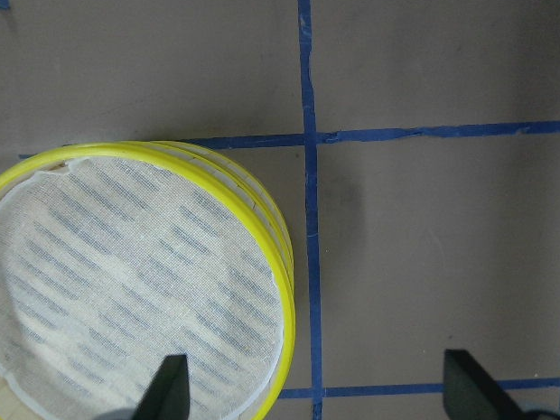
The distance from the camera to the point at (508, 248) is 367 mm.
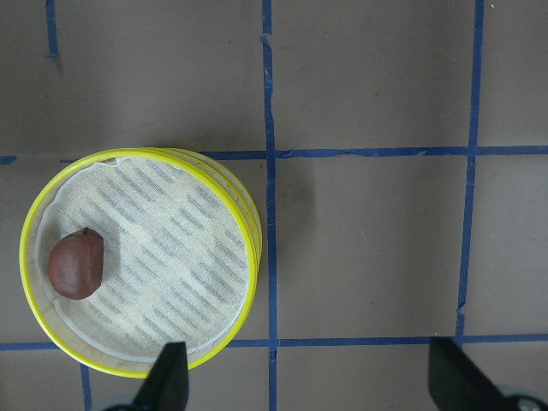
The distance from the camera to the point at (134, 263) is 400 mm.
